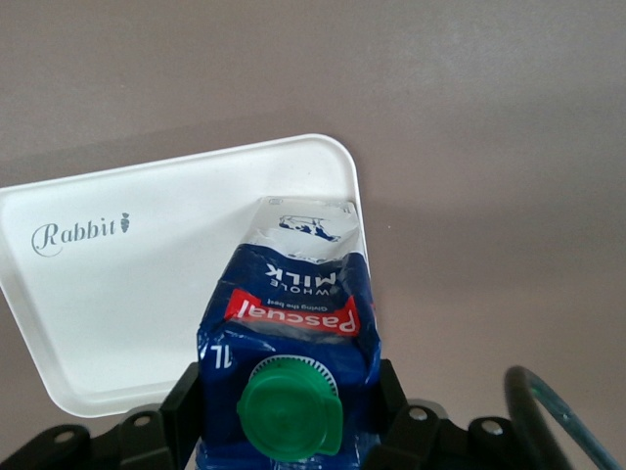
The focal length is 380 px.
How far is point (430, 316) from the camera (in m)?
0.35
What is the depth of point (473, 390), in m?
0.37
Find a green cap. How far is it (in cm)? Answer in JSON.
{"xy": [289, 405], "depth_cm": 12.0}
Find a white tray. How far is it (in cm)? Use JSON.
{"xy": [128, 313], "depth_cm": 33.1}
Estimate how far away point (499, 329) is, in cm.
35.2
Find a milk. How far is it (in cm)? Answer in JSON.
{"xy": [294, 305], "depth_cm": 15.2}
